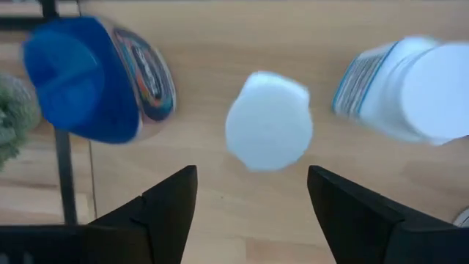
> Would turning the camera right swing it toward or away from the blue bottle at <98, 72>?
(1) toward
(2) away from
2
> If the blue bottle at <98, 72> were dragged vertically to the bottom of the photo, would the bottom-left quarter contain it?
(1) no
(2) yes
2
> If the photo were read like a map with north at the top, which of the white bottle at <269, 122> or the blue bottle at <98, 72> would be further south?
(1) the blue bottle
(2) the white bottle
2
